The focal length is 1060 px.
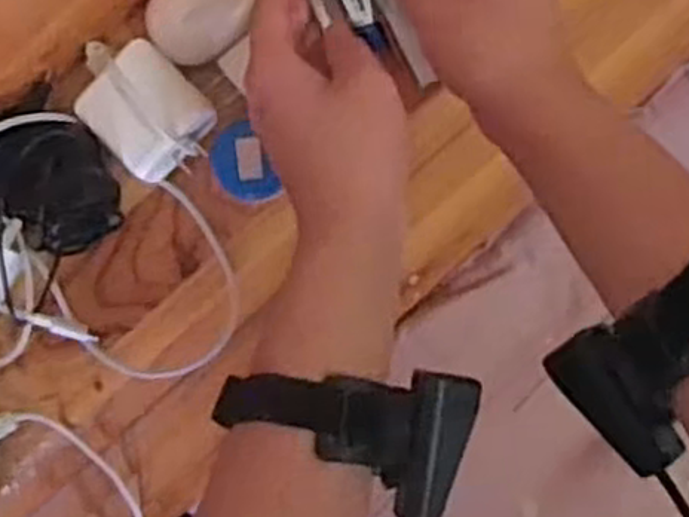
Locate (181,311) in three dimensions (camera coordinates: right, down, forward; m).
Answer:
(-0.089, 0.029, 0.574)

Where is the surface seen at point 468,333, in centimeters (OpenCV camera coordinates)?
(10.7, 6.5, 90.8)

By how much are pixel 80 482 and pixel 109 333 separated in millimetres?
126

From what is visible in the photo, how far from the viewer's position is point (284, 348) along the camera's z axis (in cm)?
44.5

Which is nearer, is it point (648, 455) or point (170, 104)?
point (648, 455)

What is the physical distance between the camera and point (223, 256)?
57.6 centimetres

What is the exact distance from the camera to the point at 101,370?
576 millimetres

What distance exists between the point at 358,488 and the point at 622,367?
0.125 meters

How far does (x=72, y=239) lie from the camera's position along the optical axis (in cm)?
55.5

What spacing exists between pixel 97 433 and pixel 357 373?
9.39 inches

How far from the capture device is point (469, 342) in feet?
2.973

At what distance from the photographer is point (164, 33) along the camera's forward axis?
0.559m

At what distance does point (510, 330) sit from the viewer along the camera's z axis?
2.959 feet

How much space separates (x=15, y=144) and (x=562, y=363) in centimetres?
29.8

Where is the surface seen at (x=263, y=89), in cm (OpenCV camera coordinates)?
(-3.7, -7.6, 48.1)

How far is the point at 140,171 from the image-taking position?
556mm

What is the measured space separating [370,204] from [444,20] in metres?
0.106

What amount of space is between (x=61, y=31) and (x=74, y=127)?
0.048 m

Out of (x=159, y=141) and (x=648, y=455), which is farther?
(x=159, y=141)

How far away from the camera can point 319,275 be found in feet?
1.487
